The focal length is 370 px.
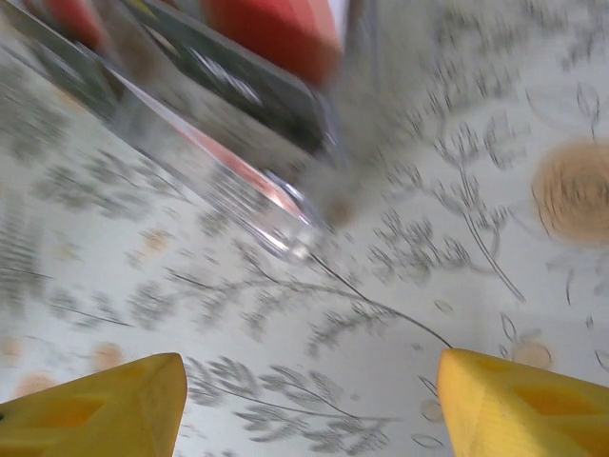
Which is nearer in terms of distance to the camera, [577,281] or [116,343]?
[577,281]

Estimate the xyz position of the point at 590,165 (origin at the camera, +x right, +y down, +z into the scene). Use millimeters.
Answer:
(105, -23, 136)

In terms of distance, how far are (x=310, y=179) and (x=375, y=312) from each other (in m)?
0.065

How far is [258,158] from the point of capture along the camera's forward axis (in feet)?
0.583

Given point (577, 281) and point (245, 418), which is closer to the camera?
point (577, 281)

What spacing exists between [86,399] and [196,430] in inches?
5.01

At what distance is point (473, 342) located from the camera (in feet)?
0.475

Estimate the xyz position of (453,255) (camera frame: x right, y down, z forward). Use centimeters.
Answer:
(5.9, 1.1, 14.9)

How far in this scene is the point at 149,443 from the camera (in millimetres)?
74

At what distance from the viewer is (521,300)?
5.53 inches

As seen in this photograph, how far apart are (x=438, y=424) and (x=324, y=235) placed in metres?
0.089

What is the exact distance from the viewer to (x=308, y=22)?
9.2 cm

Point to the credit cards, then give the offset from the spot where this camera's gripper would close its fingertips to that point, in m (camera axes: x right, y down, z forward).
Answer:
(256, 39), offset (-0.016, -0.089, 0.012)

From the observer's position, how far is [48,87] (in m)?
0.223

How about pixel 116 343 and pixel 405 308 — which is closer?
pixel 405 308

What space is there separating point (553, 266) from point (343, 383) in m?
0.095

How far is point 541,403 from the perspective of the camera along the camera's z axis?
0.072 meters

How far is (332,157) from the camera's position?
16.6 cm
